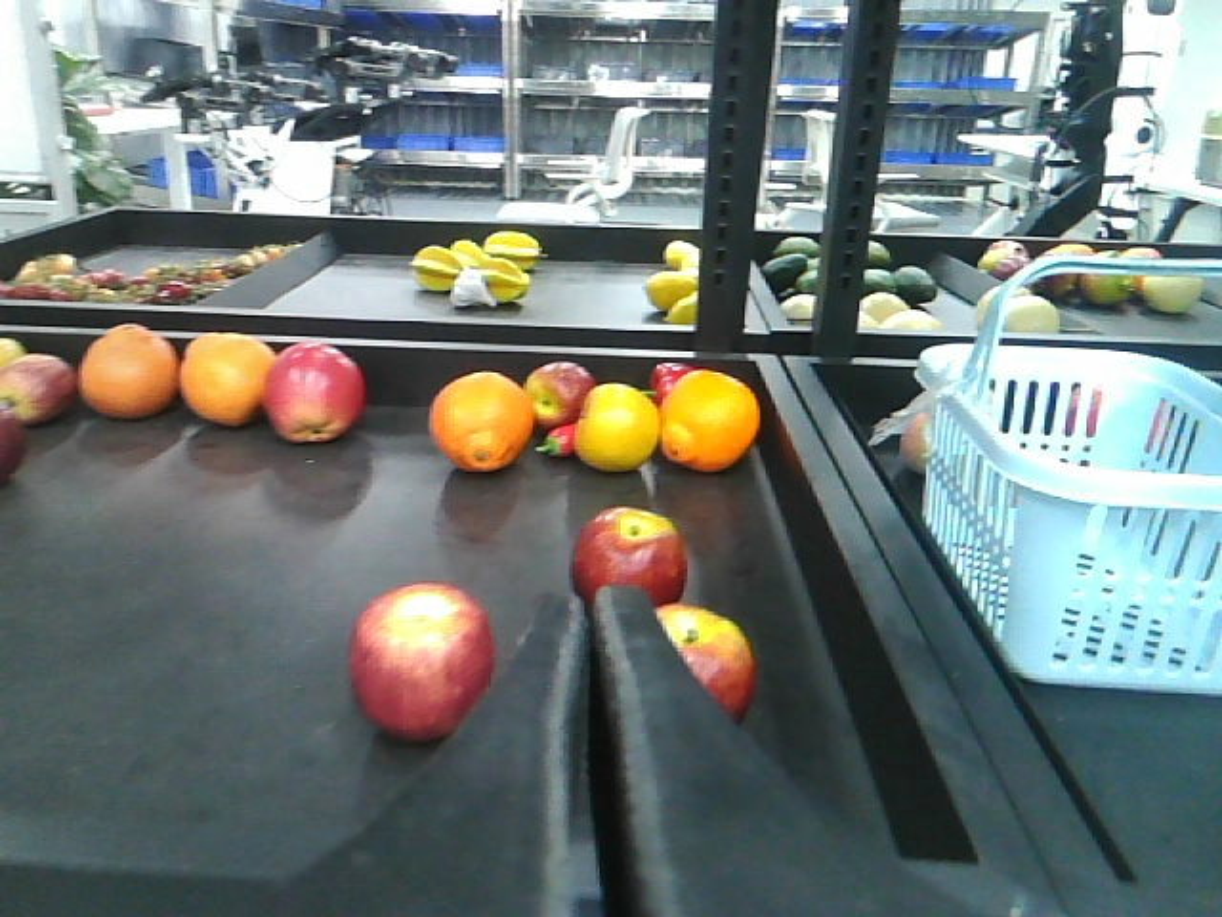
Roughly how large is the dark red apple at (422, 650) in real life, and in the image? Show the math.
Physical span ~ 8.3 cm
Opposite edges: (422, 583), (422, 740)
Span in pixels = 740 - 583 = 157 px
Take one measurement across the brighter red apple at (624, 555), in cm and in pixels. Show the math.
Physical span ~ 7.2 cm
Opposite edges: (573, 554), (686, 557)
Span in pixels = sqrt((686 - 573)**2 + (557 - 554)**2) = 113 px
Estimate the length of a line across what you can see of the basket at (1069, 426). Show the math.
Physical span ~ 26.2 cm
Opposite edges: (1069, 256), (1069, 684)
Span in pixels = 684 - 256 = 428 px
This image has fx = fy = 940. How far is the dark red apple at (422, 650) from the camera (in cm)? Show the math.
Depth = focal length * physical span / span in pixels = 940 * 8.3 / 157 = 49.7 cm
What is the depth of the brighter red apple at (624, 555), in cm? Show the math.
Depth = focal length * physical span / span in pixels = 940 * 7.2 / 113 = 59.9 cm
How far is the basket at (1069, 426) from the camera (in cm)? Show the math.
Depth = focal length * physical span / span in pixels = 940 * 26.2 / 428 = 57.5 cm
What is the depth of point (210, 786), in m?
0.484
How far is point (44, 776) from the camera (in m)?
0.487
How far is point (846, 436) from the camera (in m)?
0.797
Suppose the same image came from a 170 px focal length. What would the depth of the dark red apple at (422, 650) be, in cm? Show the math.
Depth = focal length * physical span / span in pixels = 170 * 8.3 / 157 = 9.0 cm
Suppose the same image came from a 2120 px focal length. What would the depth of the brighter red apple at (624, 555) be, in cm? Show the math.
Depth = focal length * physical span / span in pixels = 2120 * 7.2 / 113 = 135.1 cm
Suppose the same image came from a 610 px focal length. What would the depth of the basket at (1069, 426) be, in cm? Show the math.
Depth = focal length * physical span / span in pixels = 610 * 26.2 / 428 = 37.3 cm
